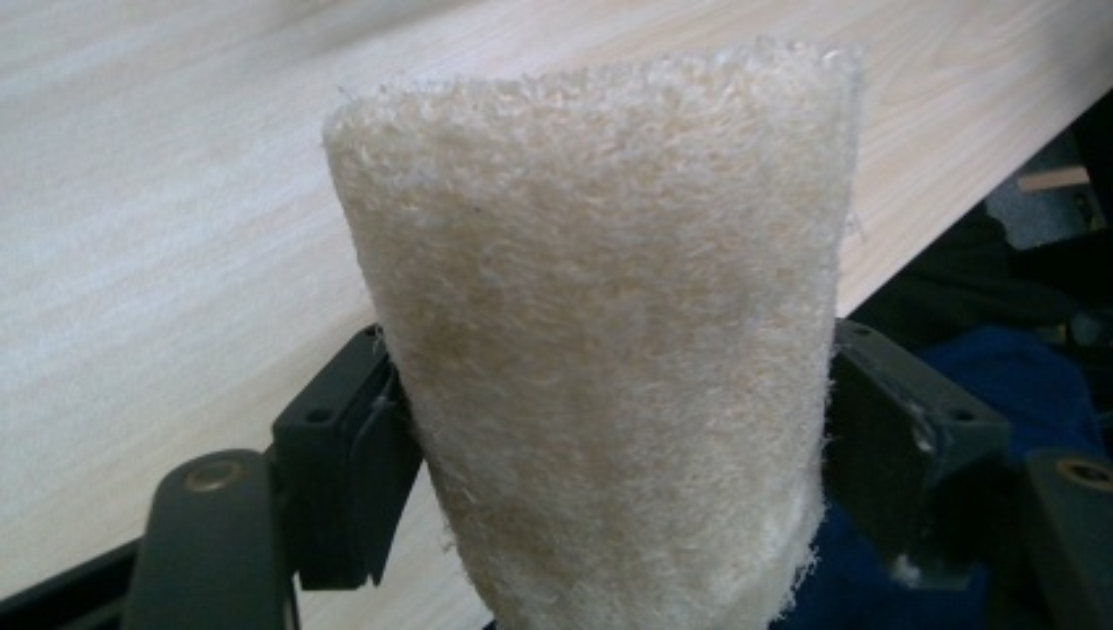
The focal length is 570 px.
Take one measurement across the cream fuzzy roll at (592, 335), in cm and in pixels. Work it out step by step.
Physical size ≈ 5.2 cm
Endpoints: (387, 335), (830, 335)
Size in the image = 830 - 387 = 443 px
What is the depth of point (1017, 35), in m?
0.30
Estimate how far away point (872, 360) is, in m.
0.08
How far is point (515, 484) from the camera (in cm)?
6.9
